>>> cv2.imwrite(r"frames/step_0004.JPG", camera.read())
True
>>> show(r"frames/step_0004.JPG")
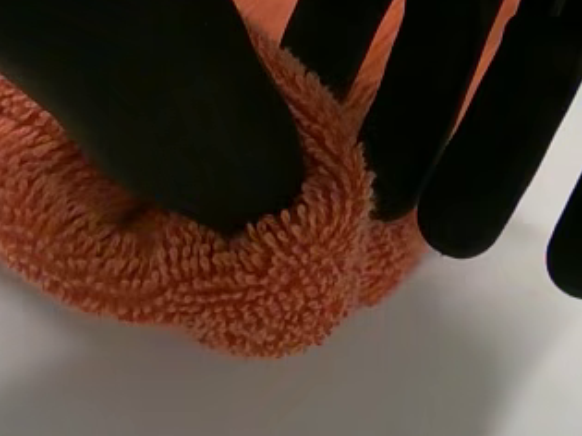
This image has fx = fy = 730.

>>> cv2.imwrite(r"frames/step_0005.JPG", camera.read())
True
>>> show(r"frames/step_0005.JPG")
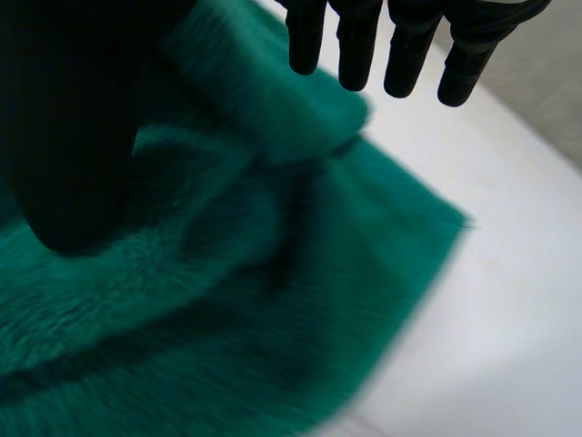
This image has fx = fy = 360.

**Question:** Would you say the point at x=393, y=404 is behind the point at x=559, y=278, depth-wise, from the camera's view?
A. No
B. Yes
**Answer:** A.

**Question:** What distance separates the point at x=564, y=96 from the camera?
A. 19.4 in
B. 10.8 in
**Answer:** A.

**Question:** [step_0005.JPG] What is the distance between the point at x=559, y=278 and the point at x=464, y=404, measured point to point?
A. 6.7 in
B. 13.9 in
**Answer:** A.

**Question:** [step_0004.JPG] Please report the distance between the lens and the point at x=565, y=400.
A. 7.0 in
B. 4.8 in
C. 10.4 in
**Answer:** A.

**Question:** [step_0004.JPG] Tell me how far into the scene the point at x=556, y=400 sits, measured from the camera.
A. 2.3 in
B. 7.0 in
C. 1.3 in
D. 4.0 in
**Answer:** B.

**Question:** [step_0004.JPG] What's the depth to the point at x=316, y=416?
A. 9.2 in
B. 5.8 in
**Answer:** B.

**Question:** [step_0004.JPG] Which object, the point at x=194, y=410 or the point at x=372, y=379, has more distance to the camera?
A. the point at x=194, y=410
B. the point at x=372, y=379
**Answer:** B.

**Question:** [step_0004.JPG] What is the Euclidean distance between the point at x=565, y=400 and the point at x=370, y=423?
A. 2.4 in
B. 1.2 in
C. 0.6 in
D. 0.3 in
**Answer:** A.

